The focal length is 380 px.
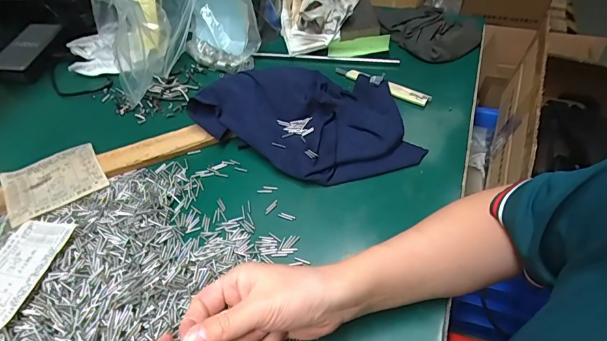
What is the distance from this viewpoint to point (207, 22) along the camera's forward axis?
1.990ft

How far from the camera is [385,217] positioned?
0.432 metres

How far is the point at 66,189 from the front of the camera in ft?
1.519

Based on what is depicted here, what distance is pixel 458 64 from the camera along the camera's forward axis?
1.805 feet

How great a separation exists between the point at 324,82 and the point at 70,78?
1.354 ft

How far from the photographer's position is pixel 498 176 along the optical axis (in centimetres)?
67.8

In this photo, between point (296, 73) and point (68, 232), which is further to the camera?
point (296, 73)

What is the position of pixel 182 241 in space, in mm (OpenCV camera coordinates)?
(-134, 78, 424)

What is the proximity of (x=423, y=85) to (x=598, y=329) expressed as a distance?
1.236ft

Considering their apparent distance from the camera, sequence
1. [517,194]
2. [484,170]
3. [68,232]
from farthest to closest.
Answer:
[484,170], [68,232], [517,194]

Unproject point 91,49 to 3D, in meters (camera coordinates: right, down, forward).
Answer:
(-0.357, -0.203, 0.647)

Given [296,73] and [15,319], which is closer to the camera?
[15,319]

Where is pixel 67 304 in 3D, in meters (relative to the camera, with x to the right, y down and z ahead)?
(-0.226, 0.129, 0.368)

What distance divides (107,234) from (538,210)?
414 mm

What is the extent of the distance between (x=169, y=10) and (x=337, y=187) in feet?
1.371

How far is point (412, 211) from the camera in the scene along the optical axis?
0.434 metres

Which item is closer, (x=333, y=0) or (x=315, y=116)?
(x=315, y=116)

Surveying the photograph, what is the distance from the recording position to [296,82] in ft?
1.726

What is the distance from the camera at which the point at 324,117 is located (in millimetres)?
498

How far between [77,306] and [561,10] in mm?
1948

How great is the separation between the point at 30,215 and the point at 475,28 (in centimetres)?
68.4

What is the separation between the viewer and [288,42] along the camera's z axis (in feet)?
2.035

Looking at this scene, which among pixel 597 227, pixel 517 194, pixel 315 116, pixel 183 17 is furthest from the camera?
pixel 183 17
